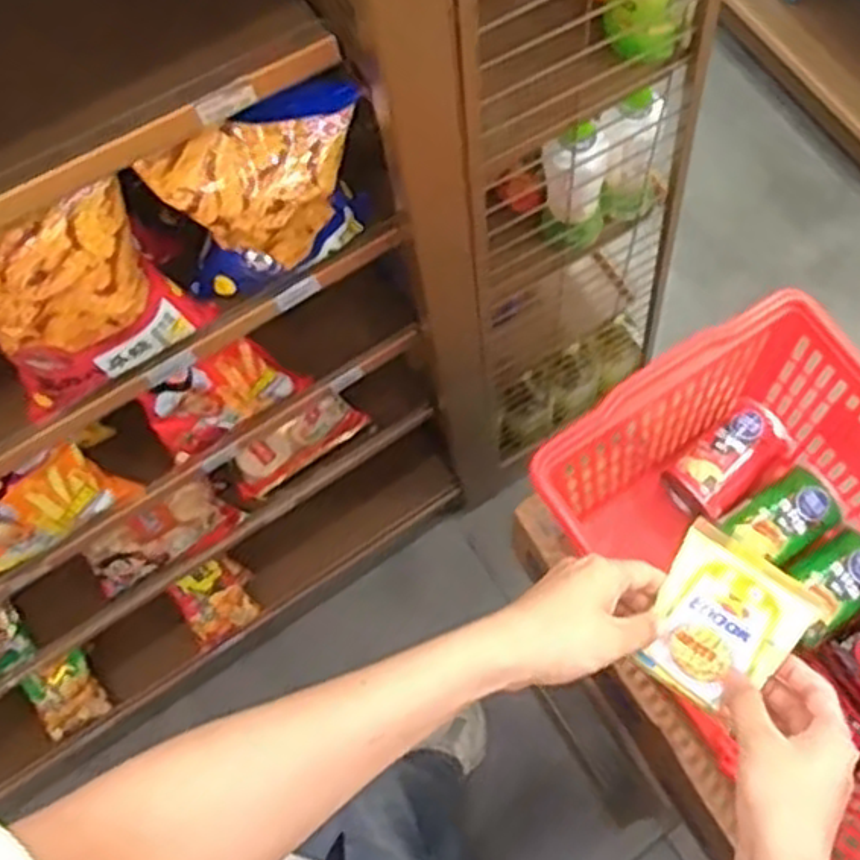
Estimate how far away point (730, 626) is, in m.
0.60
